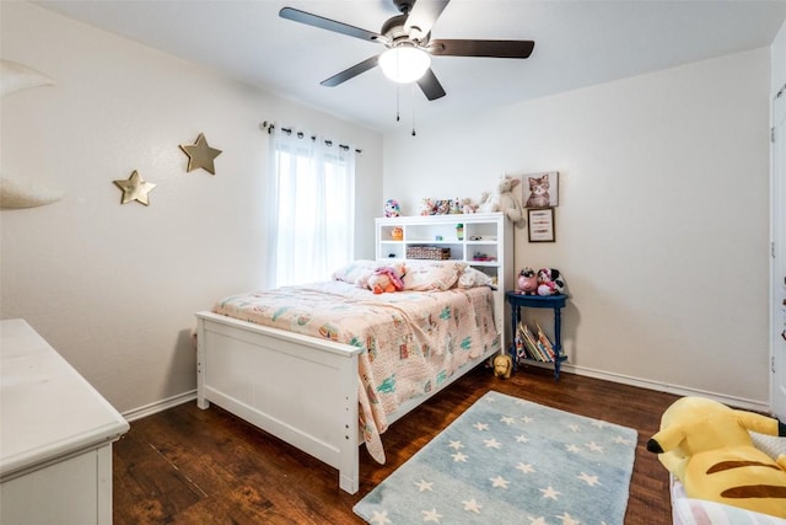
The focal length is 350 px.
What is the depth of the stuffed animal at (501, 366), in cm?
305.6
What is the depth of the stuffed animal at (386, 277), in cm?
290.6
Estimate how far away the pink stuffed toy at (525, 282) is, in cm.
311.7
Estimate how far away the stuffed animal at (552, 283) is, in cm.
310.4
